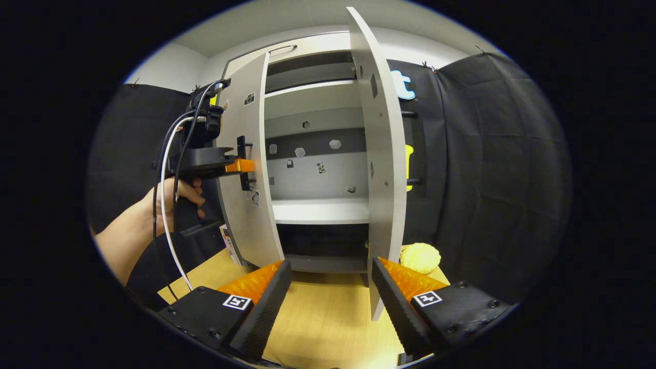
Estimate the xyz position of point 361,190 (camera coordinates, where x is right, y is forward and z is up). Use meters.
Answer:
(0.138, 0.705, -0.008)

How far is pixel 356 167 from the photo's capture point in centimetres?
68.5

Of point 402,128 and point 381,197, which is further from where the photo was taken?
point 381,197

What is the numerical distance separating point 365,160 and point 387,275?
61.5cm

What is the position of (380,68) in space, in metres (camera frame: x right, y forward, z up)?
(0.060, 0.137, 0.160)

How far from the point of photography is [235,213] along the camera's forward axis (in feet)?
1.51

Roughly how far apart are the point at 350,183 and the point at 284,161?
319 millimetres

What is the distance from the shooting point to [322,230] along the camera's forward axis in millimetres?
759

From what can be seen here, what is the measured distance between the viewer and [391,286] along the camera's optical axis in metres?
0.09

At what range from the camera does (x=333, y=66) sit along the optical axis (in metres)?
0.46

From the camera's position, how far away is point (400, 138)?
0.15 metres

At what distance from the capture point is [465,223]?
2.419 ft

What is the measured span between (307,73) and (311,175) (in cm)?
50.6

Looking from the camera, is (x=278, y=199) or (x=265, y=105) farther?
(x=278, y=199)

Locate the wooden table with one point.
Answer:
(328, 318)

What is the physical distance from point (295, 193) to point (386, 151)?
0.61 m

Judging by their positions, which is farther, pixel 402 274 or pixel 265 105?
pixel 265 105

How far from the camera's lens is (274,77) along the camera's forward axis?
1.605ft

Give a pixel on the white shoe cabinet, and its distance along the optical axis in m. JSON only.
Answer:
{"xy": [318, 97], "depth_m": 0.473}
